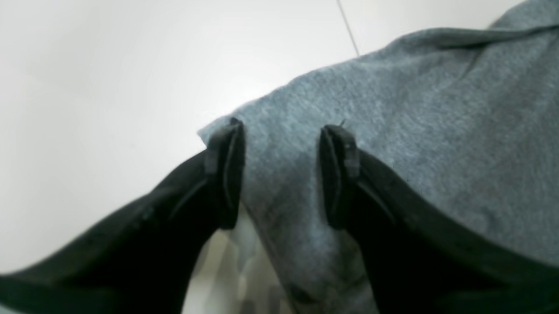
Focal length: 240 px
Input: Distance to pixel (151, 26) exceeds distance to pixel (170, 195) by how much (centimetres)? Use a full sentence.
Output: Depth-wise, pixel (151, 26) exceeds pixel (170, 195) by 8.8cm.
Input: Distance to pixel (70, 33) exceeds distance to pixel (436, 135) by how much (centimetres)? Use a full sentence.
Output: Depth-wise, pixel (70, 33) exceeds pixel (436, 135) by 2.1cm.
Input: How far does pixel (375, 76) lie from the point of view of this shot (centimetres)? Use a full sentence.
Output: Pixel (375, 76) is at a depth of 14.0cm.
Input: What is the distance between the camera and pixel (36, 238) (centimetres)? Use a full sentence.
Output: The depth of pixel (36, 238) is 14.8cm.
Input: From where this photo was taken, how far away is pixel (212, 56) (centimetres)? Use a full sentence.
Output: Along the camera's viewing axis, pixel (212, 56) is 15.7cm out.
